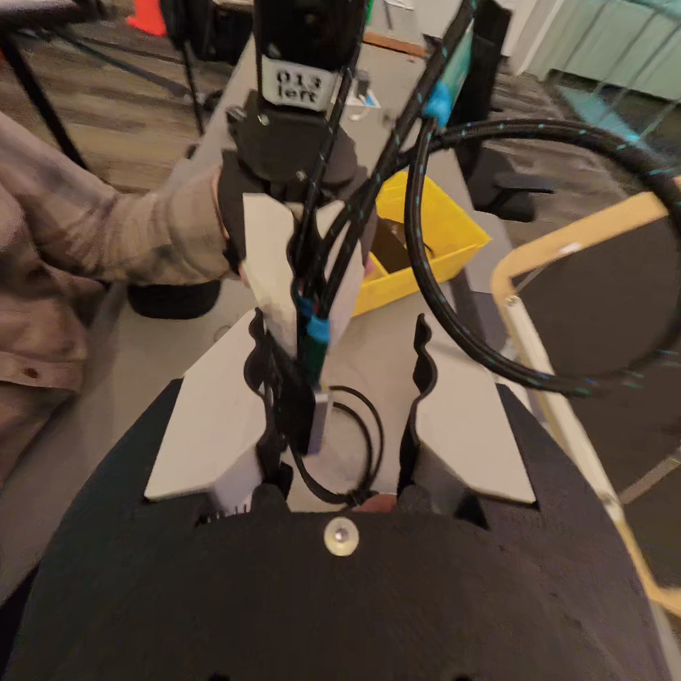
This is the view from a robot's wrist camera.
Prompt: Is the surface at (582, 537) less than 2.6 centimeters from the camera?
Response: no

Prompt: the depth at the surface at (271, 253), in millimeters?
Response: 152

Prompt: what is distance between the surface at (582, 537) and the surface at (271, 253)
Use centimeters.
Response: 15.3

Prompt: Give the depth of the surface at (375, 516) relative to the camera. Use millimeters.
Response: 52

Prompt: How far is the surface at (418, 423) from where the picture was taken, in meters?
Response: 0.075

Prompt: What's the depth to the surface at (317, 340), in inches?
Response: 5.4

